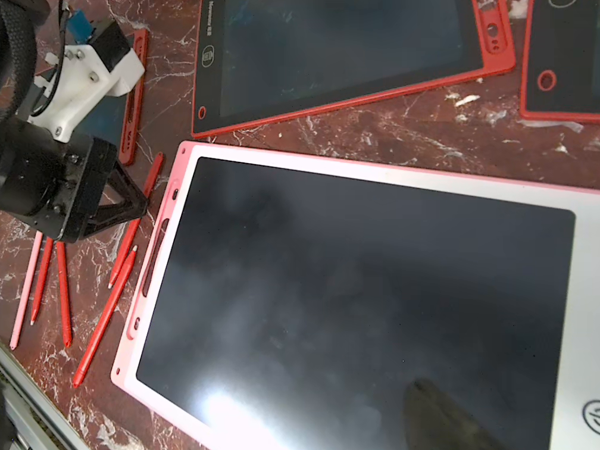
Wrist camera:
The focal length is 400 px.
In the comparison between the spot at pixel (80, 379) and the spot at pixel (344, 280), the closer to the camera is the spot at pixel (344, 280).
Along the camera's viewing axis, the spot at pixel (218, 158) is 31 centimeters out.
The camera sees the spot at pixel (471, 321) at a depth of 24 centimeters.
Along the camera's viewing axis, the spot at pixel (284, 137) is 30 centimeters out.
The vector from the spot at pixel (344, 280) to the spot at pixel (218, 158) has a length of 13 centimeters.
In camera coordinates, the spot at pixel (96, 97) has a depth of 25 centimeters.
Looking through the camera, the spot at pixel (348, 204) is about 27 centimeters away.
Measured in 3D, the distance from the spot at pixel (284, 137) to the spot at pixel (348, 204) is 7 centimeters.
